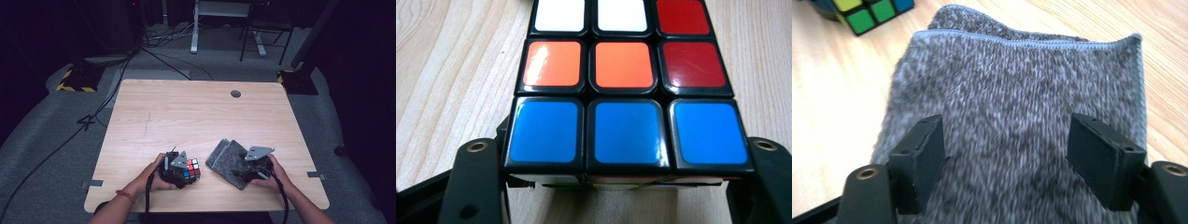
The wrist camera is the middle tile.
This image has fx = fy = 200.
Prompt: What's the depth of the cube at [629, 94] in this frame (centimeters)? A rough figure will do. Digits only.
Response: 6

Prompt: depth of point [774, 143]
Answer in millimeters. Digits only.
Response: 67

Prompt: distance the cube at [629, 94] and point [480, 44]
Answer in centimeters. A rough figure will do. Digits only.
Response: 11

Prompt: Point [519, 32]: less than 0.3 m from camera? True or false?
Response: true

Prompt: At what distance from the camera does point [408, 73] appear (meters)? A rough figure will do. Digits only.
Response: 0.12

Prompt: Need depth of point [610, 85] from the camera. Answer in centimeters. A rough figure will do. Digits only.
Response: 7

